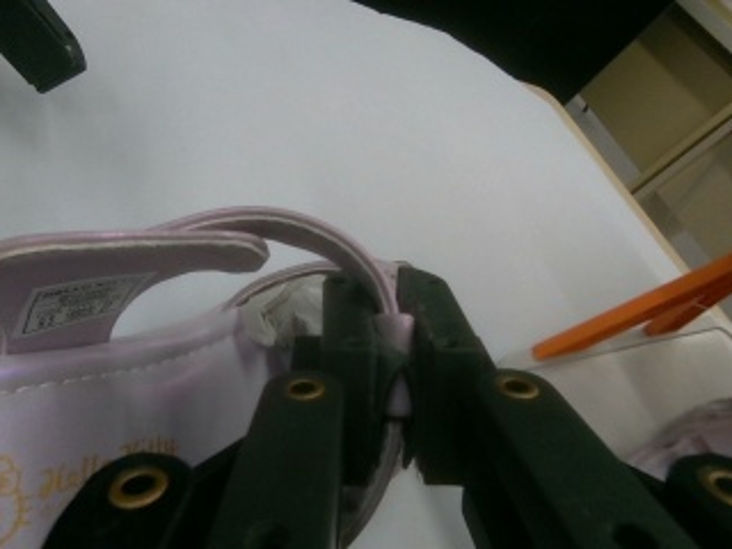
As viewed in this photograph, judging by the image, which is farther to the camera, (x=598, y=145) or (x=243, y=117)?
(x=598, y=145)

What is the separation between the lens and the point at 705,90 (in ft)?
4.867

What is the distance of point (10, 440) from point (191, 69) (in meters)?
0.204

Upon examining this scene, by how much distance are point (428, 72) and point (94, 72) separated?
257 millimetres

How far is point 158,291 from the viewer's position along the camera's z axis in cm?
17.4

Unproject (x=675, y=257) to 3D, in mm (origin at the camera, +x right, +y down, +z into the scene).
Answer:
(255, -14, 426)

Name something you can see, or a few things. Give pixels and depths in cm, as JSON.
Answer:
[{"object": "lilac sandal", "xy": [78, 378], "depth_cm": 13.8}]

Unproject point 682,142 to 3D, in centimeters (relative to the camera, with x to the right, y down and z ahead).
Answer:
(92.9, -38.8, 152.0)

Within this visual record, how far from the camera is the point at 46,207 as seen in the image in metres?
0.169

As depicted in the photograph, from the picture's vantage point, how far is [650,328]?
11.61 inches

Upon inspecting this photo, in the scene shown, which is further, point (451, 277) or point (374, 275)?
point (451, 277)

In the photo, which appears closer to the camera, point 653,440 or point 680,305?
point 653,440

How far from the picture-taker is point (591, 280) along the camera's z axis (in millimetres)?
332

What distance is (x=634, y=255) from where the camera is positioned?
390 mm

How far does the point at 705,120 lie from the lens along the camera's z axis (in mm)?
1487

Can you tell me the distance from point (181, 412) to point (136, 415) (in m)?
0.014

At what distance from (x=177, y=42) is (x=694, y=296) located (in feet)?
0.944

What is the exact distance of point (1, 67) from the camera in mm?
193
